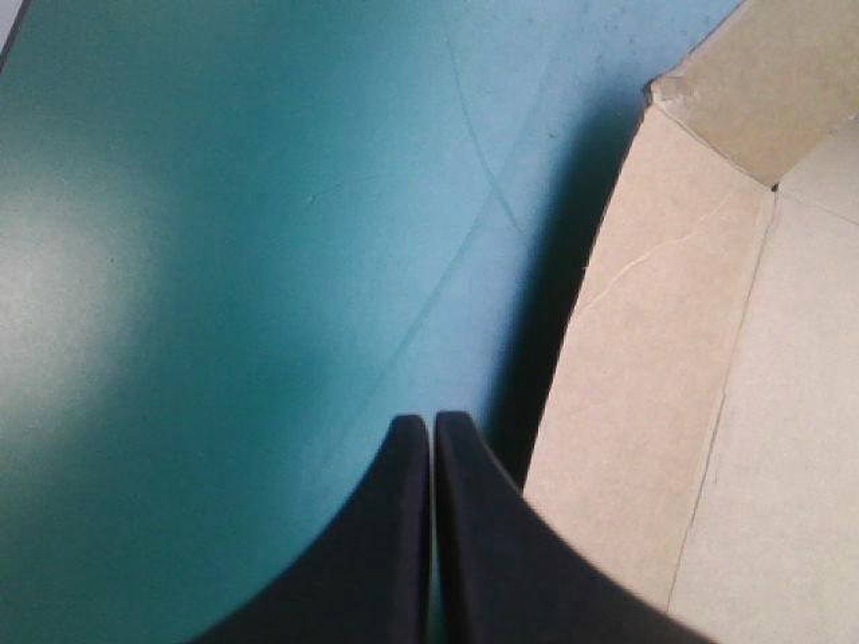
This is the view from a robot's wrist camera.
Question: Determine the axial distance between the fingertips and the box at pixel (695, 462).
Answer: About 15.0 centimeters, forward only.

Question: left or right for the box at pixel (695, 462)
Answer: Right, I think.

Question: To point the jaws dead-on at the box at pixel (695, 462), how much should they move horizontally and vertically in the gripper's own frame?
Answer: The gripper should go 12.1 centimeters right and 10.6 centimeters down.

